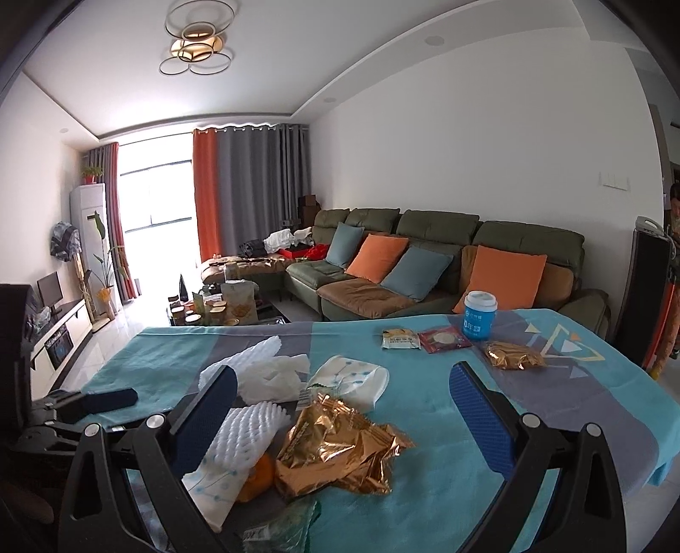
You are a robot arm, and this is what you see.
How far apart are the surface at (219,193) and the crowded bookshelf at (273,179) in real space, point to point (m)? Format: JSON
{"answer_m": null}
Please tell me the depth of the surface at (232,143) as seen from the camera. I need it in m. Format: JSON
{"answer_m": 3.10}
In terms of distance from the camera, does the surface at (462,261) exceed the small gold wrapper at (514,355)? Format: JSON
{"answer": true}
Locate the blue lidded cup and estimate the distance from the camera (m). Format: JSON
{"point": [479, 315], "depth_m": 0.39}
